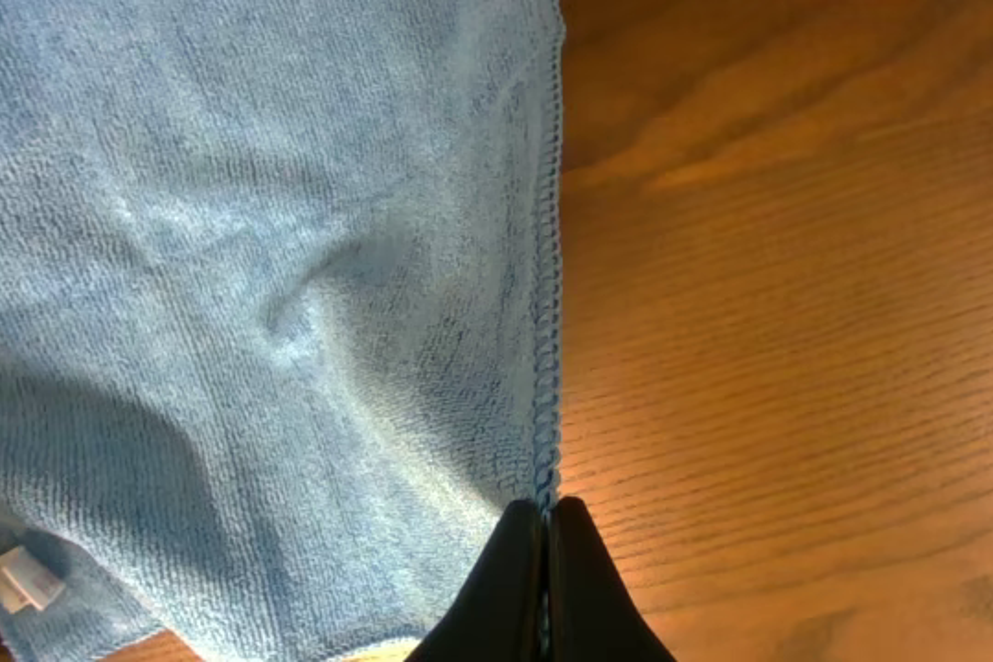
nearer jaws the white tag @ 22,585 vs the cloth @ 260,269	the cloth
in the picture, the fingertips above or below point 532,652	above
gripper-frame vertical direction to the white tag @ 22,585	down
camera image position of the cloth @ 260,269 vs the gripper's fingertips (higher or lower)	higher
